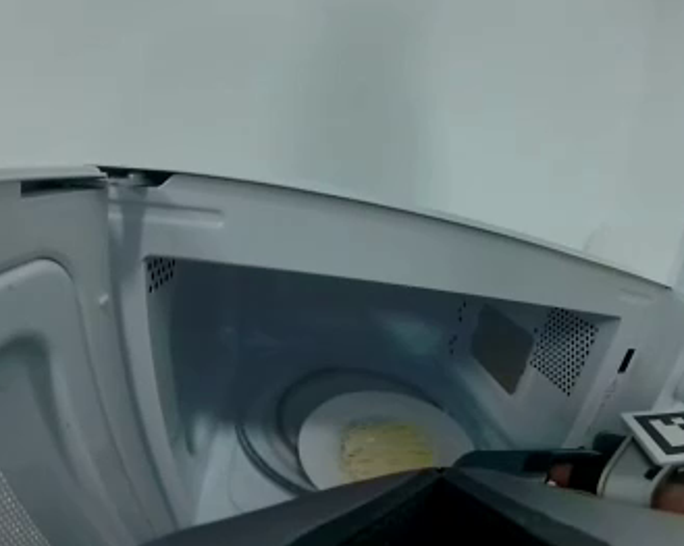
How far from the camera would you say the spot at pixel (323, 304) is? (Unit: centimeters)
Roughly 42.1 cm
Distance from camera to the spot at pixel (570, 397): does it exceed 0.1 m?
Yep
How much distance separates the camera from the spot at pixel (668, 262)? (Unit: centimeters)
Roughly 63.7 cm
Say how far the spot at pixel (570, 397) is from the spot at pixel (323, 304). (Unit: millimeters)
Roughly 312 mm
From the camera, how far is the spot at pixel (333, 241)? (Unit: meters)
Roughly 0.133 m
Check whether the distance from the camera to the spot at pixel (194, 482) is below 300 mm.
Yep
